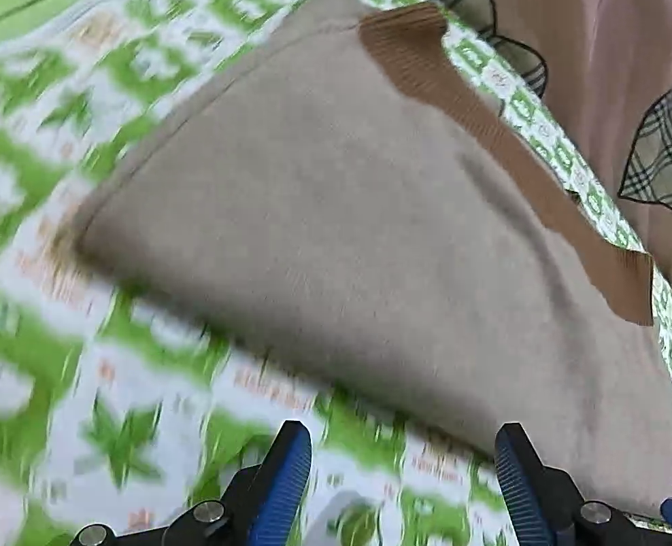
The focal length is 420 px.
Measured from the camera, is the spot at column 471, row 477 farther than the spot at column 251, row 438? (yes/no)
Yes
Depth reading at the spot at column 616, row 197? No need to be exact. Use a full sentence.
The z-distance from the camera to the spot at column 616, row 197 is 20 inches.
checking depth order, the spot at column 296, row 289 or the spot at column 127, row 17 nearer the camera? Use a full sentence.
Out of the spot at column 296, row 289 and the spot at column 127, row 17, closest to the camera is the spot at column 296, row 289.
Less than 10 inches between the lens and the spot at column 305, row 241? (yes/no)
Yes
